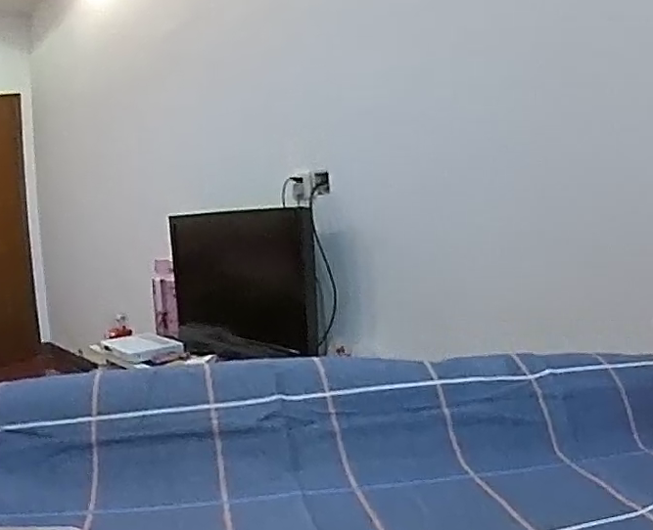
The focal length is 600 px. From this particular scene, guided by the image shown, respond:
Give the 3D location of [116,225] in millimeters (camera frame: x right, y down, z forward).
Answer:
(-1089, -241, 3037)

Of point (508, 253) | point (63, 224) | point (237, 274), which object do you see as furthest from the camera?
point (63, 224)

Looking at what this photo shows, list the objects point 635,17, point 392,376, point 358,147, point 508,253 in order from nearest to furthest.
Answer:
1. point 392,376
2. point 635,17
3. point 508,253
4. point 358,147

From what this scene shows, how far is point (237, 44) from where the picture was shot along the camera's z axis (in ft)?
6.896

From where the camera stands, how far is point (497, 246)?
140.3 centimetres

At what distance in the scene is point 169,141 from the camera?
2540 mm

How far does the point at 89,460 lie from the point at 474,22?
135.9 cm

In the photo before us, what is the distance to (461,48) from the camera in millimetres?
1416

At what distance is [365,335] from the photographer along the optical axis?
1.756 meters

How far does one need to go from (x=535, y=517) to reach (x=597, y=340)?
3.223ft

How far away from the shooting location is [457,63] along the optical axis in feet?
4.703

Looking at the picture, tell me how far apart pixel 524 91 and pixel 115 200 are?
91.08 inches

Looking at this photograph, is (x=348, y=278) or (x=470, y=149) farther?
(x=348, y=278)

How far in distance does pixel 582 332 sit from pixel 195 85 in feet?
5.784

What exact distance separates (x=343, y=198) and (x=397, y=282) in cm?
31.6

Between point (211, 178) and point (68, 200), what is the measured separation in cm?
176.1

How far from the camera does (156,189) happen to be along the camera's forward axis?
2668mm

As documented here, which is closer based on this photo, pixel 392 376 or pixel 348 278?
pixel 392 376

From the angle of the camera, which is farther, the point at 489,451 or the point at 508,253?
the point at 508,253

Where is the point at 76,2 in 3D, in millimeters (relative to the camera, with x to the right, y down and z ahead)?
(-1429, -1742, 3284)

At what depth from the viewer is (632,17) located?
107.6 cm

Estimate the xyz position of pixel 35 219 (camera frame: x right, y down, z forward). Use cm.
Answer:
(-212.7, -43.2, 412.5)

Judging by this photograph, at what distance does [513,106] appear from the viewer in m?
1.329
